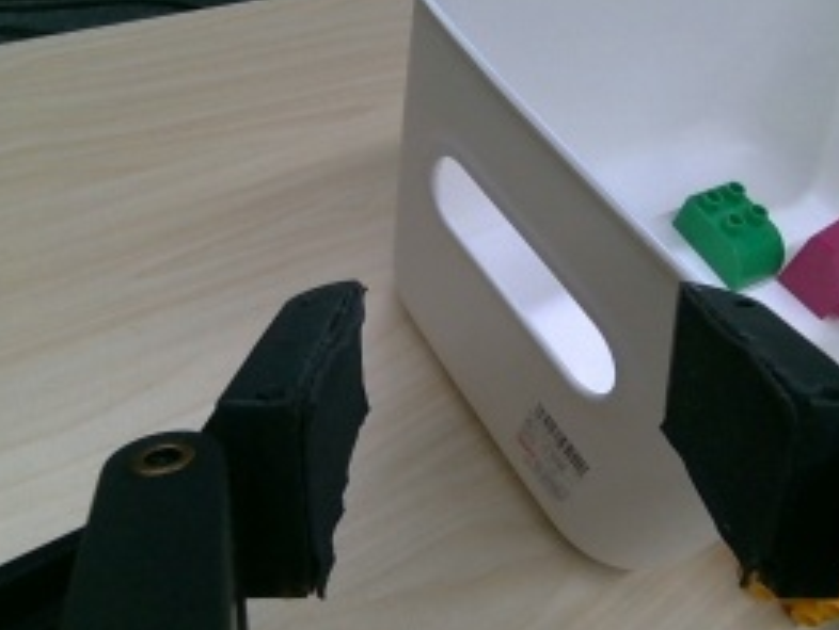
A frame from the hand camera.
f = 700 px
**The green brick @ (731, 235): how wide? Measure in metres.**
0.053

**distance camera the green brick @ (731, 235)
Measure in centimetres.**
32.9

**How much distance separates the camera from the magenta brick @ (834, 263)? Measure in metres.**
0.320

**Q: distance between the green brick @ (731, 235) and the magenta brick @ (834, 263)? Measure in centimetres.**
4.7

